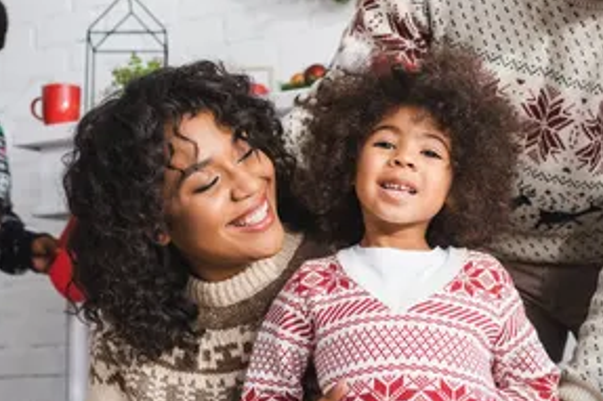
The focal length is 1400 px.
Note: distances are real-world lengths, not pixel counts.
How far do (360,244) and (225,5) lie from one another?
7.32ft

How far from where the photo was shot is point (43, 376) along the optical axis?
3.87m

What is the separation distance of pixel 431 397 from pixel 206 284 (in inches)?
12.5

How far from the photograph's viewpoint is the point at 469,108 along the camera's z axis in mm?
1563

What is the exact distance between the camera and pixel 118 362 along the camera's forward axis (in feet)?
5.28

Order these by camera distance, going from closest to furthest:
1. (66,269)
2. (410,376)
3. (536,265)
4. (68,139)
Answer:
1. (410,376)
2. (536,265)
3. (66,269)
4. (68,139)

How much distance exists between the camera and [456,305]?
146cm

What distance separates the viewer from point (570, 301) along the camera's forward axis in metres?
2.03

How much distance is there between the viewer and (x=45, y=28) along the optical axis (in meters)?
3.99

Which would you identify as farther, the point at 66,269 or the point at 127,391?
the point at 66,269

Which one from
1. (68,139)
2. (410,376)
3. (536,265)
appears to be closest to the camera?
(410,376)

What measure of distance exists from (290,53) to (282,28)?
75 millimetres

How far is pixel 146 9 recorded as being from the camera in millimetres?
3803

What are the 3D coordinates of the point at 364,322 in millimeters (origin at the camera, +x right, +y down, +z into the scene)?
(64, 125, 1447)

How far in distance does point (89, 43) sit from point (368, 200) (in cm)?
235

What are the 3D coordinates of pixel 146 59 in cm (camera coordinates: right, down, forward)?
(-43, -39, 383)

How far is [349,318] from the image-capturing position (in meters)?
1.45

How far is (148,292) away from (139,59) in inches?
81.2

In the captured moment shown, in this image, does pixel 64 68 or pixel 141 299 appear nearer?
pixel 141 299

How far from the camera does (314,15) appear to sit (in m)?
3.57

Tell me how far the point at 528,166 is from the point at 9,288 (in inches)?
92.0

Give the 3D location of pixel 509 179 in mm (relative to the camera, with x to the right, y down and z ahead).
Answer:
(242, -25, 1638)
